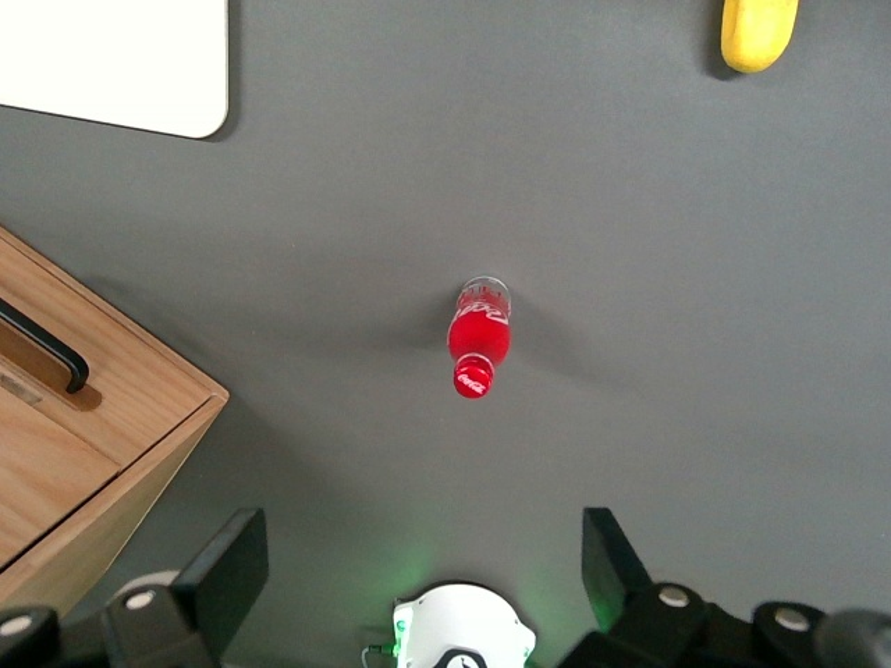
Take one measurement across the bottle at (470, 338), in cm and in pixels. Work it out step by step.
Actual span ≈ 5.1 cm
Edge pixels: (447, 338), (510, 338)
Apparent span = 510 - 447 = 63 px
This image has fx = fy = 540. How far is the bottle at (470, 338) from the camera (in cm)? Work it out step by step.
Distance from the camera = focal length * actual span / apparent span = 540 * 5.1 / 63 = 43.7 cm
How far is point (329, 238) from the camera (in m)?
0.54
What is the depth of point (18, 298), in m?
0.51
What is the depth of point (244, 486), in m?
0.66
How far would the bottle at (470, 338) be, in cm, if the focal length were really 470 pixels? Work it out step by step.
Distance from the camera = focal length * actual span / apparent span = 470 * 5.1 / 63 = 38.0 cm
